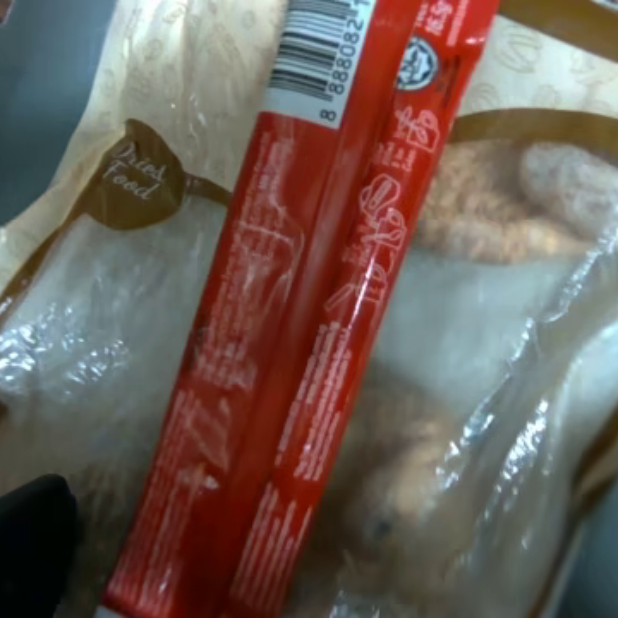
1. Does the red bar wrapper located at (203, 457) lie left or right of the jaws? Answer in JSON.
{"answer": "left"}
